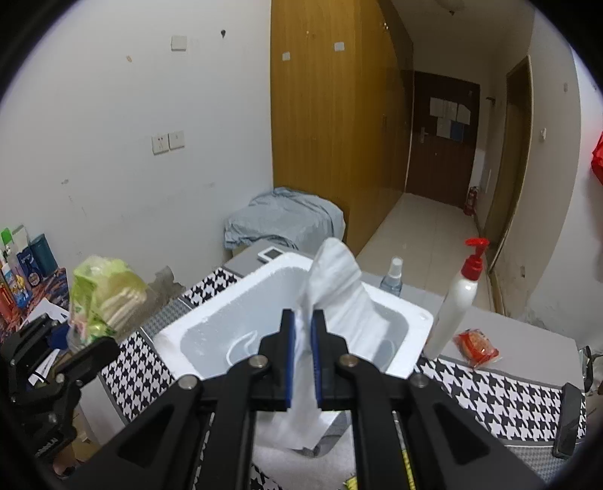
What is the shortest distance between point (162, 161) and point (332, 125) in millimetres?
943

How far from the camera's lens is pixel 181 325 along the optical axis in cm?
17.1

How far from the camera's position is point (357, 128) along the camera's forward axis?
1171 millimetres

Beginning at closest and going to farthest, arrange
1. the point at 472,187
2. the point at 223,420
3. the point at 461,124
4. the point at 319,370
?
the point at 223,420
the point at 319,370
the point at 461,124
the point at 472,187

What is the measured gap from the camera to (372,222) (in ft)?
6.623

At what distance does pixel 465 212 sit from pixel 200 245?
11.520 feet

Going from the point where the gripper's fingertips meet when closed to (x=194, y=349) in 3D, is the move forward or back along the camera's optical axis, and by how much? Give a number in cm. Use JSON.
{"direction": "forward", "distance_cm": 3.6}

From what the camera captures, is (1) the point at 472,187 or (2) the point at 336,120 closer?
(2) the point at 336,120

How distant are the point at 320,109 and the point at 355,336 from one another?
1.377m

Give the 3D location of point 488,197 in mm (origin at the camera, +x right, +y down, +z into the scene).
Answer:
(2296, -728, 2085)

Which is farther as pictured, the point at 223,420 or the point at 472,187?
the point at 472,187

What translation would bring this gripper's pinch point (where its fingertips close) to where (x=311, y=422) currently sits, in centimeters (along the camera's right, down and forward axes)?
(0.3, 4.8, -3.3)

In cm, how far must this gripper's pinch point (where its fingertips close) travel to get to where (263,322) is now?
12.9

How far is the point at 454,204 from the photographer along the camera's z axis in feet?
10.043

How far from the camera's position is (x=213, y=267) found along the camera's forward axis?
137.4cm

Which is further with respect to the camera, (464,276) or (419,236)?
(419,236)

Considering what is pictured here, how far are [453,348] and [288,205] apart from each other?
4.124 ft

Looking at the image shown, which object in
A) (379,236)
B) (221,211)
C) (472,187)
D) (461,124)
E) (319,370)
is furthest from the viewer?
(472,187)

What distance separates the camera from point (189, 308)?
1.328ft

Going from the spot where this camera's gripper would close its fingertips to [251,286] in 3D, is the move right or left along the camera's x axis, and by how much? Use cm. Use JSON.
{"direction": "left", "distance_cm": 5.0}

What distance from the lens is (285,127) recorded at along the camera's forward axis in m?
1.350

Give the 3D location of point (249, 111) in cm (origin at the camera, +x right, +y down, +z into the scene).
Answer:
(-32.2, -88.9, 118.9)

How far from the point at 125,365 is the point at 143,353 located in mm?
46

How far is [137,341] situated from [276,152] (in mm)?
1457

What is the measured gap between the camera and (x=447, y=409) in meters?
0.049

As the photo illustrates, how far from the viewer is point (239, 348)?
8.68 inches

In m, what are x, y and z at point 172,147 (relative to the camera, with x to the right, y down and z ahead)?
(-0.617, -0.517, 0.887)
